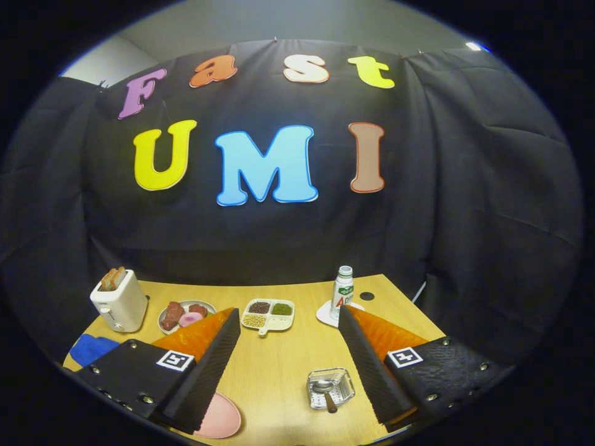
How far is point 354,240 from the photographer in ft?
2.335

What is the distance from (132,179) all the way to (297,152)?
23.80 inches

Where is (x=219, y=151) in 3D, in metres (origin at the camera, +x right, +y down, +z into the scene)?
(-0.244, -0.261, 0.559)

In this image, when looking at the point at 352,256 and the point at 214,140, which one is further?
the point at 352,256

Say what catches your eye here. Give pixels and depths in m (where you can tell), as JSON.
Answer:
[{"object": "pink plate", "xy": [222, 418]}, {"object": "wooden table", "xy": [273, 359], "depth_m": 0.371}, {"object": "white coaster", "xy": [325, 313], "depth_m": 0.551}, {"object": "wire cutlery holder", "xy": [330, 388]}, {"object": "blue cloth", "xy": [90, 348]}]

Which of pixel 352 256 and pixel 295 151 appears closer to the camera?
pixel 295 151

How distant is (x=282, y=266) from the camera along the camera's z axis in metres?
0.683

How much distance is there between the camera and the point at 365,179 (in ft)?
2.144

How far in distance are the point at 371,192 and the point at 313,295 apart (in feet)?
1.521

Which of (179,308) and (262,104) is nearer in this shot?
(179,308)

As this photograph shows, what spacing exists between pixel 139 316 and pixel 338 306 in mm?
611

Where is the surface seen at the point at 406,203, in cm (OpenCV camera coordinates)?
(42.4, -8.8, 69.2)

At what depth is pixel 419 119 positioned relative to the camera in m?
0.593

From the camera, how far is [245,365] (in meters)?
0.342

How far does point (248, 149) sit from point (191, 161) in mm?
193

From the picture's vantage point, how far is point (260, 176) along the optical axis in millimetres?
595

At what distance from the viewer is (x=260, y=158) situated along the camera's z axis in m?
0.583

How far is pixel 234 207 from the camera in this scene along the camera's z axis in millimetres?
605
